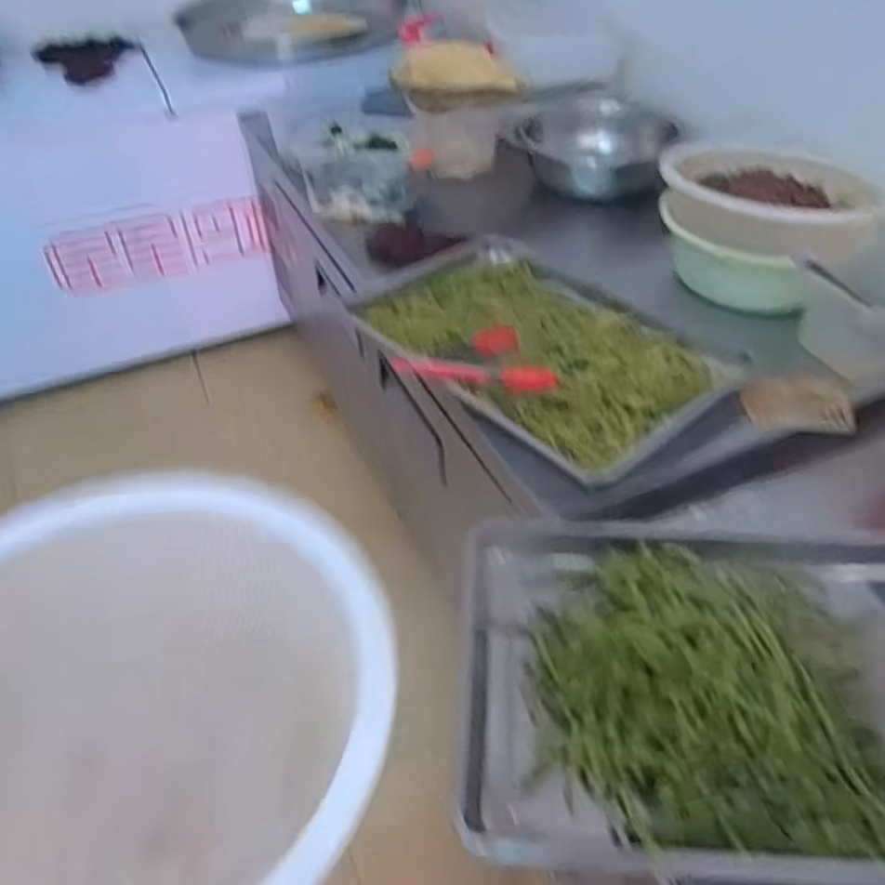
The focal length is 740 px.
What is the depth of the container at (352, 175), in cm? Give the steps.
Edge pixels: (292, 149), (408, 149)
True span ≈ 22.0 cm
Span in the image = 408 − 292 = 116 px
Depth = focal length × true span / span in the image = 740 × 22.0 / 116 = 140.3 cm
